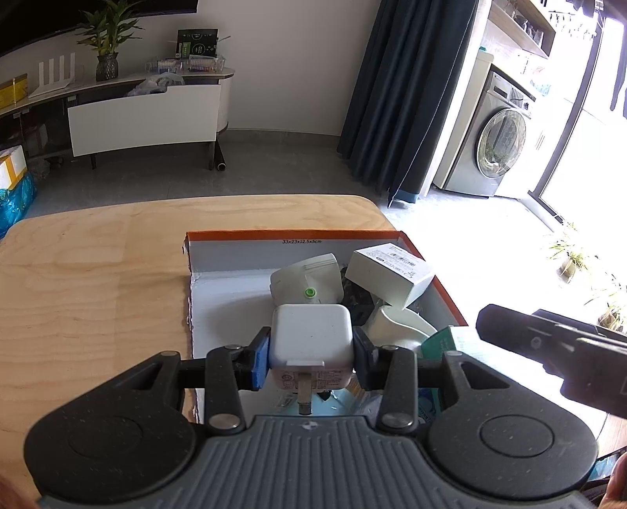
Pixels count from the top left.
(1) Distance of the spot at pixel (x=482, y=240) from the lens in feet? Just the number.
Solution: 4.3
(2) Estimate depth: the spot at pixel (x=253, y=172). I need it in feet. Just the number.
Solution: 4.1
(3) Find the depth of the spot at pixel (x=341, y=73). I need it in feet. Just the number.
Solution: 4.4
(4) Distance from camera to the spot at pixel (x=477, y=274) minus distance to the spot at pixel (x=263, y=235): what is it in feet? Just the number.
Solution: 2.6
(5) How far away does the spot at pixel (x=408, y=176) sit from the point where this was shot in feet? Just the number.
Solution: 3.9
